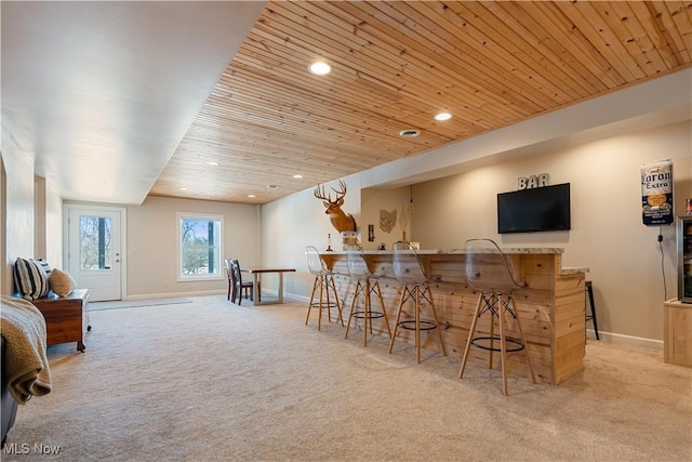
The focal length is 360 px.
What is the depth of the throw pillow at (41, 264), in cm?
419.1
